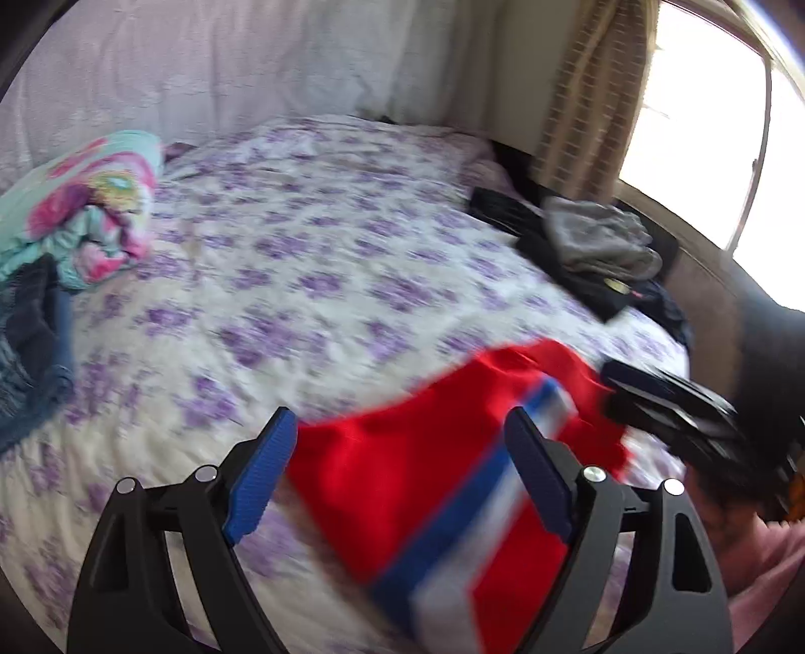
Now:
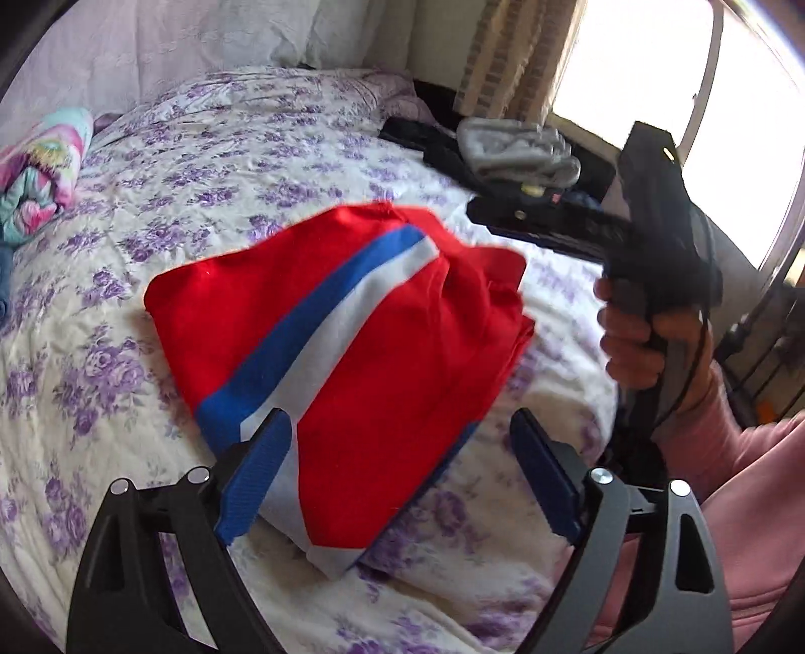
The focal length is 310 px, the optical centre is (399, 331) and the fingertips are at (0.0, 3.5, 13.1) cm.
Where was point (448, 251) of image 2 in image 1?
[583, 407]
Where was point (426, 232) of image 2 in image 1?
[564, 386]
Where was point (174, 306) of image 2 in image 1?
[322, 468]
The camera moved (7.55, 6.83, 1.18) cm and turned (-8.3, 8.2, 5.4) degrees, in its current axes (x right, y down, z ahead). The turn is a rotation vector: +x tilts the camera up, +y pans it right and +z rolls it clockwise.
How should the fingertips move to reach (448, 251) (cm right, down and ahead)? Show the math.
Match in image 1: (583, 407)
Lens distortion: too large to triangulate
Estimated depth ≈ 20.1 cm
Right of the camera ≈ 3.3 cm
Down from the camera ≈ -5.3 cm
Offset = (right, down, depth) − fingertips = (3.3, -5.3, 20.1) − (0.0, 3.5, 13.1) = (3.3, -8.8, 7.0) cm
Between the fingers? no
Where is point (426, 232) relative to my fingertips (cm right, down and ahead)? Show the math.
Match in image 1: (564, 386)
Lens distortion: too large to triangulate
Estimated depth ≈ 20.9 cm
Right of the camera ≈ 1.9 cm
Down from the camera ≈ -6.9 cm
Offset = (right, down, depth) − fingertips = (1.9, -6.9, 20.9) − (0.0, 3.5, 13.1) = (1.9, -10.4, 7.8) cm
Between the fingers? no
